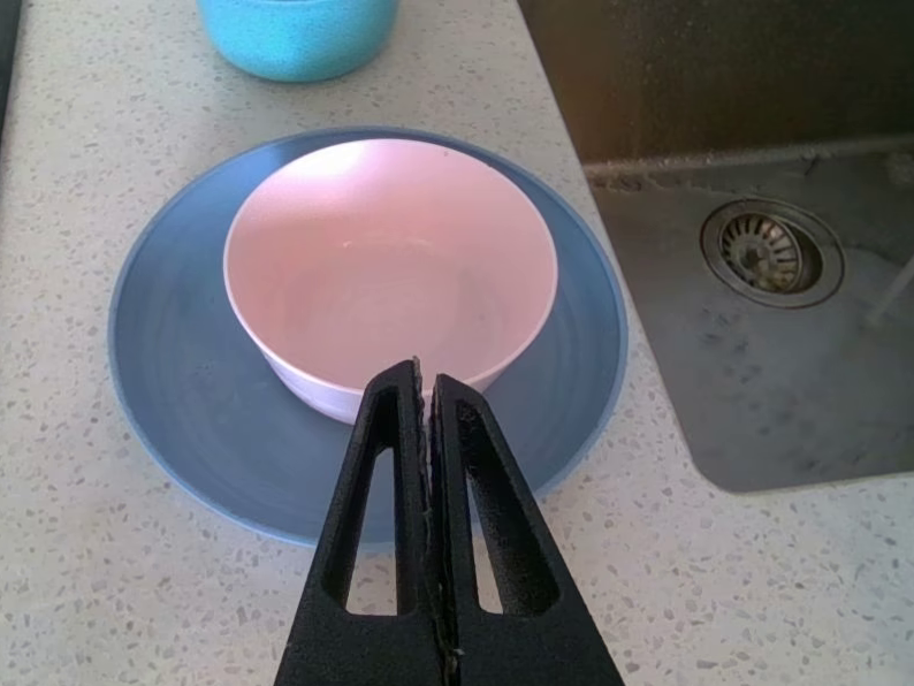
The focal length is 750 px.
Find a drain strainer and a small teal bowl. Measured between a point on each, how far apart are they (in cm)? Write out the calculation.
Drain strainer: at (770, 249), depth: about 60.0 cm
Small teal bowl: at (299, 42), depth: about 34.4 cm
Gap in the image plane: about 36.7 cm
Depth gap = 60.0 - 34.4 = 25.6 cm
Total distance = sqrt(gap in the image plane^2 + depth gap^2) = sqrt(36.7^2 + 25.6^2) = 44.7 cm
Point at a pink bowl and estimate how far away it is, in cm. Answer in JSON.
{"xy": [391, 257], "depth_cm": 30.7}
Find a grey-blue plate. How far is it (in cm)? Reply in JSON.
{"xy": [243, 444], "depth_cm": 26.1}
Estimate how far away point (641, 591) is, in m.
0.27
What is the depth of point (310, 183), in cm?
29.1
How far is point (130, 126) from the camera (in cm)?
35.3
